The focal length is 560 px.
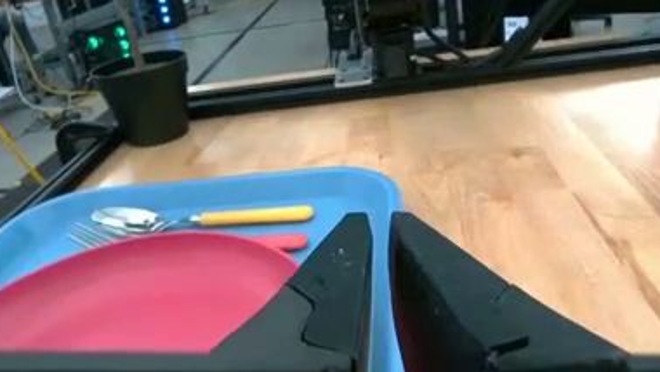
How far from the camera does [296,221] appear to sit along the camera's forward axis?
48.2 centimetres

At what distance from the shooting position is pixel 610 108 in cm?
59.3

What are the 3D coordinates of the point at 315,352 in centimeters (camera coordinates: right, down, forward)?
(-0.2, 1.7, 6.0)

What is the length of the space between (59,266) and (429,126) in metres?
0.40

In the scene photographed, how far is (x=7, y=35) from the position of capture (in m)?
4.30

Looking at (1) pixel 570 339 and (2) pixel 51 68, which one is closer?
(1) pixel 570 339

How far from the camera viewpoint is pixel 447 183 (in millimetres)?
502

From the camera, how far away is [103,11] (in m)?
4.69

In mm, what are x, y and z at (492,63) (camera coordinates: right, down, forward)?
(212, -161, 729)

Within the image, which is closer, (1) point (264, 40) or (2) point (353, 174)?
(2) point (353, 174)

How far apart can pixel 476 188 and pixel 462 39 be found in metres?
0.61

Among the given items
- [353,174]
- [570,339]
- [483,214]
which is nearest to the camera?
[570,339]

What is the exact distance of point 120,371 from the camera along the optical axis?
36 millimetres

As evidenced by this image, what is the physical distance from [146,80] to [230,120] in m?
0.13

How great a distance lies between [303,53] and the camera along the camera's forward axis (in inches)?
152.23

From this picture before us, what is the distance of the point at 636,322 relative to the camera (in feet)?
1.06

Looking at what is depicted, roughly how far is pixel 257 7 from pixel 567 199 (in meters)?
5.58
